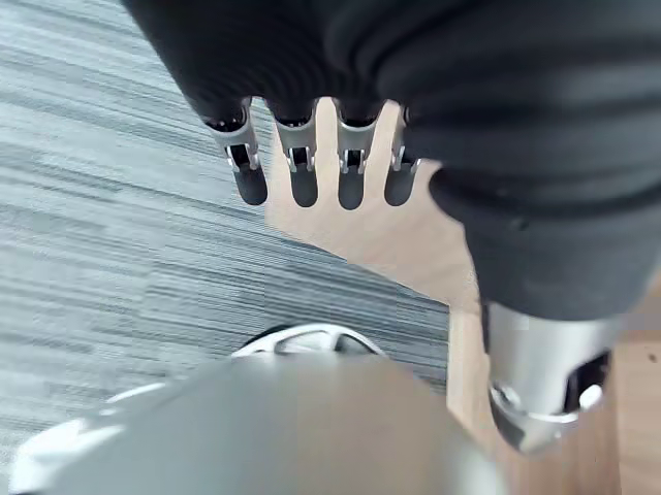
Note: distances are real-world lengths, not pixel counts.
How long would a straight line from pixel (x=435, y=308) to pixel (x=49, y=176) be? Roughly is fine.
That's roughly 0.77 m.
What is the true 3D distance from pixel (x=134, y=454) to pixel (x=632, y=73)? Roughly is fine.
Estimated: 0.15 m.
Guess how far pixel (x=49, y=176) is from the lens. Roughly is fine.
0.54 m or so.
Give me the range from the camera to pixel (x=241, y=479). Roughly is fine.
0.09 m from the camera.
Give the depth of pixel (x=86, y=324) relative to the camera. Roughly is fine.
It's roughly 0.51 m from the lens.
